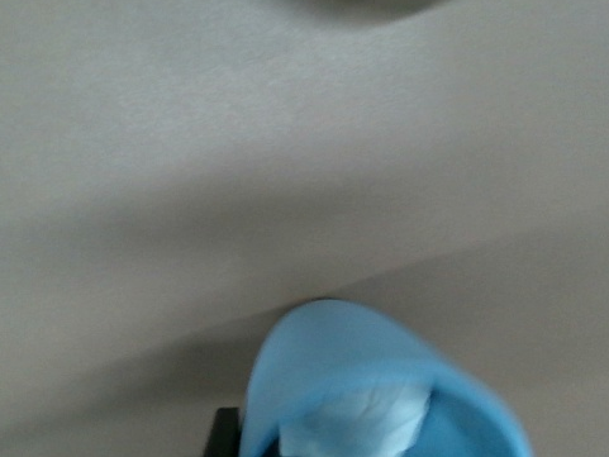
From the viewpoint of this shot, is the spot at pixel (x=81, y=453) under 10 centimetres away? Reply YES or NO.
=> NO
